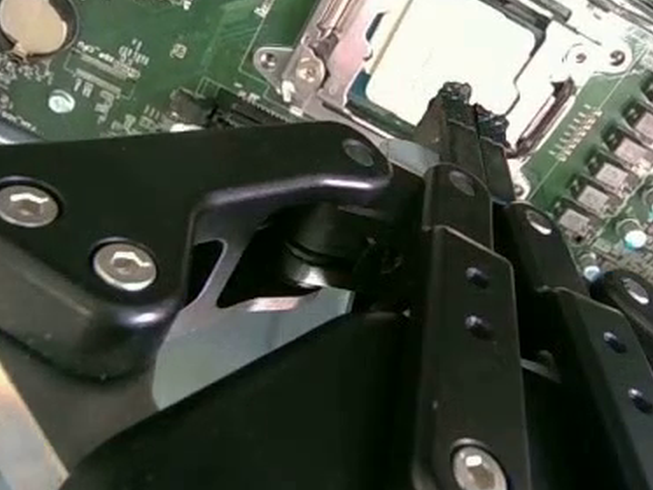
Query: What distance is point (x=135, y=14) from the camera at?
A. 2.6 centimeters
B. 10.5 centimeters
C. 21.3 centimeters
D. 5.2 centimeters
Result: C
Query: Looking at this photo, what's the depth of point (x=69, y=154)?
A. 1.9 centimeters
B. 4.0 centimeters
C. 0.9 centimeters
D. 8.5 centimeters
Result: D
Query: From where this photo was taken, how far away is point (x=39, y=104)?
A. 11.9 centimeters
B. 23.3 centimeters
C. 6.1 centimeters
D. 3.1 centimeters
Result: B
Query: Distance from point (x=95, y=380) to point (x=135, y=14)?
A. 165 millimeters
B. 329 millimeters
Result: A
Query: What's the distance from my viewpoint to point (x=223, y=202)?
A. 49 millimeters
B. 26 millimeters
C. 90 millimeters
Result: C
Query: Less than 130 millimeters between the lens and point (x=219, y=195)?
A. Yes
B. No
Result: A
